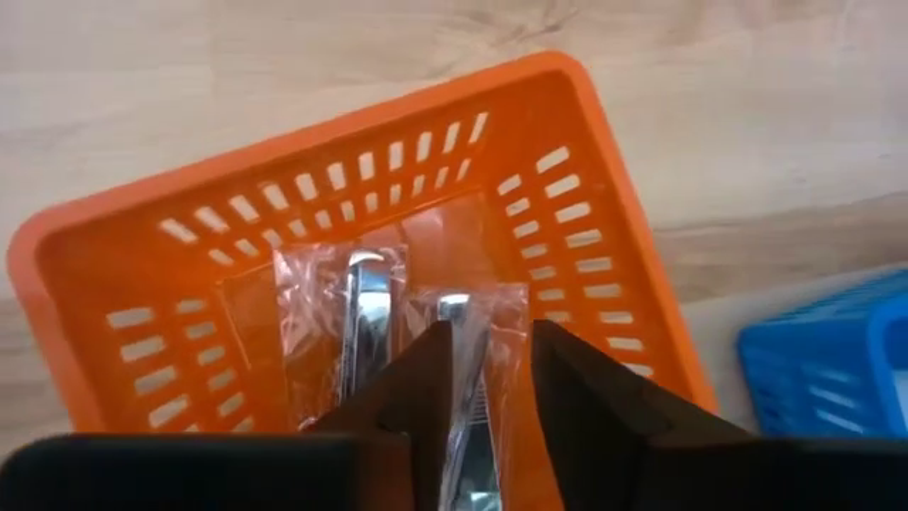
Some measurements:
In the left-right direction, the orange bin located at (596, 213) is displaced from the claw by 2.4 cm to the right.
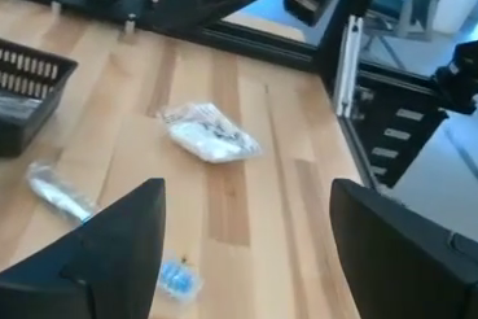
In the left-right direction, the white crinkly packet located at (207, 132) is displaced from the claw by 2.2 cm to the left.
